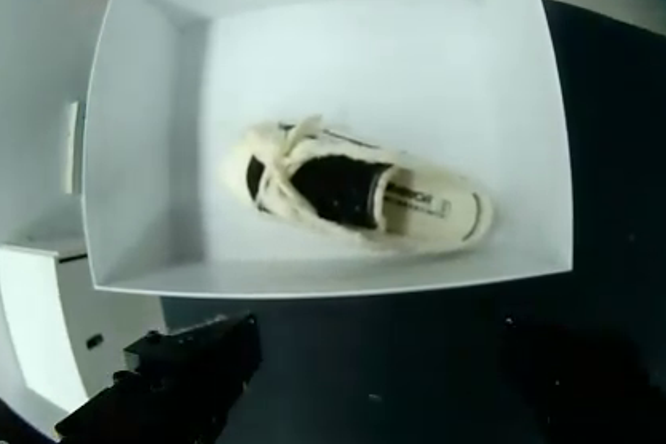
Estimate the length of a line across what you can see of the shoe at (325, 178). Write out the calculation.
True span ≈ 24.2 cm
Edges: (237, 143), (479, 240)
Span in pixels = √((479 − 237)² + (240 − 143)²) = 261 px
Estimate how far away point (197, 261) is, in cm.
34.3
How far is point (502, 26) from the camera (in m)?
0.278
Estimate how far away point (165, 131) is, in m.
0.332
